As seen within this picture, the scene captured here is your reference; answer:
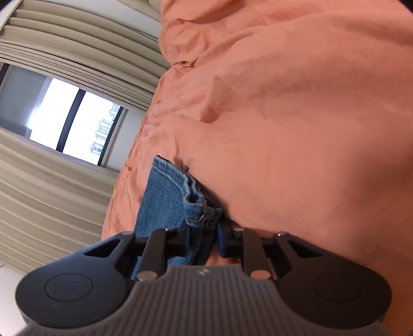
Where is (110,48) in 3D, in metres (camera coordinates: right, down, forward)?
(-0.759, -0.976, 1.109)

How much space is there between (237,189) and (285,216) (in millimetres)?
46

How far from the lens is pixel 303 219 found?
0.277 ft

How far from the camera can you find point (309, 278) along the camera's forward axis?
2.00 inches

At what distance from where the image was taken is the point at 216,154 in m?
0.173

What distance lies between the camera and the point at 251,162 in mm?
131

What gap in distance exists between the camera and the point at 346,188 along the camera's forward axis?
0.227 feet

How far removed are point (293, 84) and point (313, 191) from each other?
2.58 inches

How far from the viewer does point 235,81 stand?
155 millimetres

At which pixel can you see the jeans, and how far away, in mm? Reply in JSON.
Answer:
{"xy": [199, 209], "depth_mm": 114}

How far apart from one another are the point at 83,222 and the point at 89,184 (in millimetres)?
288

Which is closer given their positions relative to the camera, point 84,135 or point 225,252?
point 225,252

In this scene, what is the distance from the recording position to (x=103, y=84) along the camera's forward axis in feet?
3.623

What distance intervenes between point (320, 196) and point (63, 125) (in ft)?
5.524

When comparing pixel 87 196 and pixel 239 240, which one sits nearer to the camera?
pixel 239 240

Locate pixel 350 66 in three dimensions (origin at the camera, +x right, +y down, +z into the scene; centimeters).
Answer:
(6.8, -5.2, 6.3)

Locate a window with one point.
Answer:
(72, 121)

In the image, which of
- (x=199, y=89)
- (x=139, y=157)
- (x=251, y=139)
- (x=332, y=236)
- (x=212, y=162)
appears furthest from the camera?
(x=139, y=157)

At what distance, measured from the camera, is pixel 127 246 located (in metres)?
0.074
